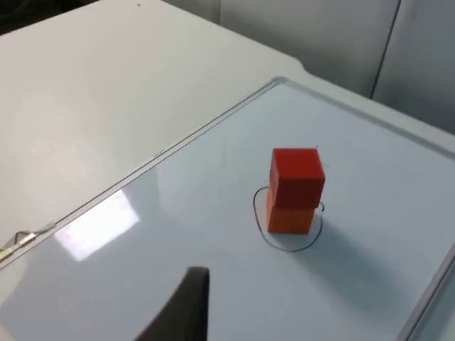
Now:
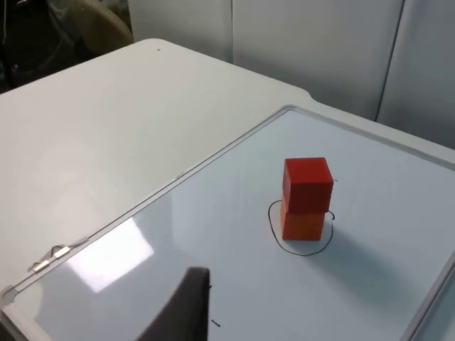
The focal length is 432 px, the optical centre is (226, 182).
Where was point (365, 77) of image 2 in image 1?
[363, 50]
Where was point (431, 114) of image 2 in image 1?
[430, 93]
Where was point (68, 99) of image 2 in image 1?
[39, 59]
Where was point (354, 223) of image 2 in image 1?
[344, 216]
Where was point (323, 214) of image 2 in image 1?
[313, 210]
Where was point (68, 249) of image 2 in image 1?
[34, 235]
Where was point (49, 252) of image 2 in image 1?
[13, 239]
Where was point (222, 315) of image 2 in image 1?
hidden
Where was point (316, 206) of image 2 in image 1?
[305, 202]
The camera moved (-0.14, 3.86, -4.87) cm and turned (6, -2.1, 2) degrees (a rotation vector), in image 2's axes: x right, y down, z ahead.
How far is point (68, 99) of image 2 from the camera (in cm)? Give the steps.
Same point in image 1: (39, 59)
Lens distortion: small
With the camera's turn undone = (39, 59) rotated by (-6, 2.1, -2) degrees = (58, 114)
Shift in y = 114 - 99 = 15 px
Pixels from centre = 114 - 182 = -68 px
Depth = (focal length × move down - pixels from centre × move ahead) / shift = (432 × 3.86 - (-68) × (-4.87)) / 15 = (1667.52 - 331.16) / 15 = 1336.36 / 15 = 89.1 cm
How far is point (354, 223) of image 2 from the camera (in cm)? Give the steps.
Same point in image 1: (344, 216)
Lens distortion: small
With the camera's turn undone = (344, 216) rotated by (-6, 2.1, -2) degrees = (365, 258)
Shift in y = 258 - 223 = 35 px
Pixels from centre = 258 - 182 = 76 px
Depth = (focal length × move down - pixels from centre × move ahead) / shift = (432 × 3.86 - 76 × (-4.87)) / 35 = (1667.52 - (-370.12)) / 35 = 2037.64 / 35 = 58.2 cm
